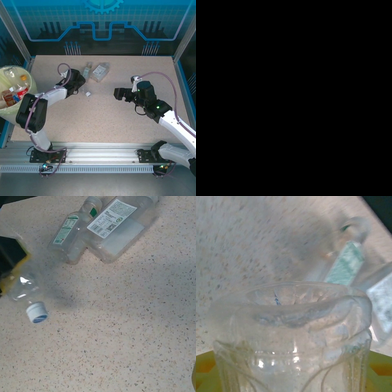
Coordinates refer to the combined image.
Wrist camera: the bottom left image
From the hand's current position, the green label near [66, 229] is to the left.
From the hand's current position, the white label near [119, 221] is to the right.
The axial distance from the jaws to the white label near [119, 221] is 13.1 in.
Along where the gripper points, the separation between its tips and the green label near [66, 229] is 14.8 in.
